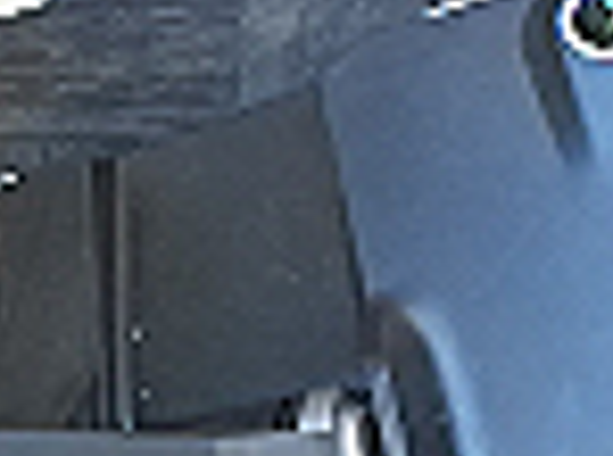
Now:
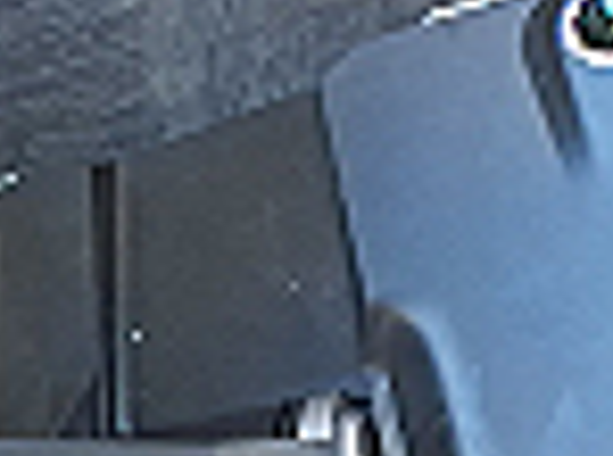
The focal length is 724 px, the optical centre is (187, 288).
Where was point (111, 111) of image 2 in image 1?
[193, 45]
